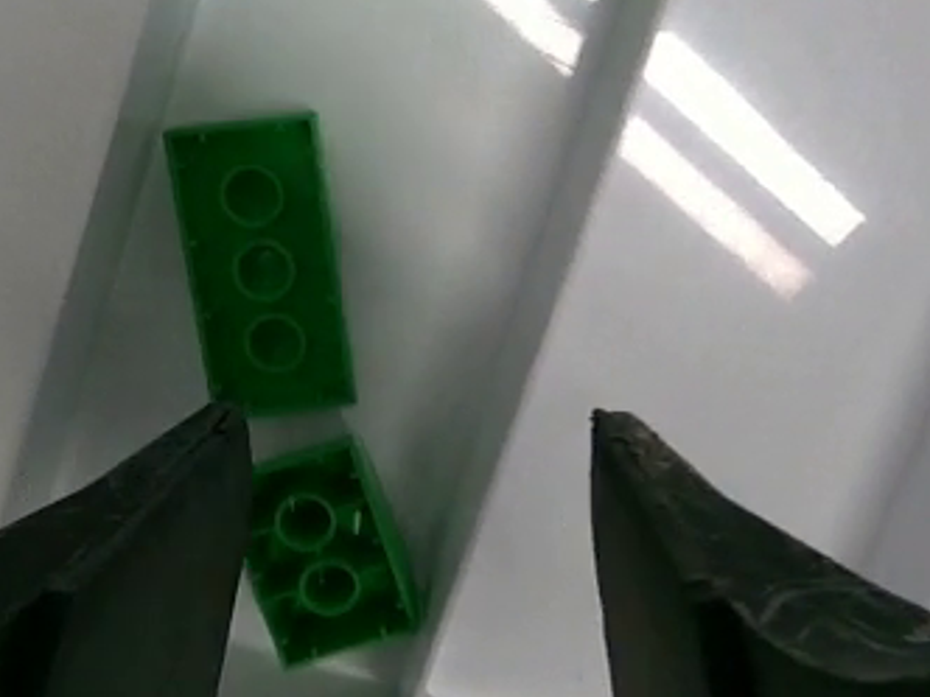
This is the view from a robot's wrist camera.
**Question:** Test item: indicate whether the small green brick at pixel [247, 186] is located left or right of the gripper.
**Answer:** Left.

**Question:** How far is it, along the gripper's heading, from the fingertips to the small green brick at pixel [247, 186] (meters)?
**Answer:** About 0.083 meters.

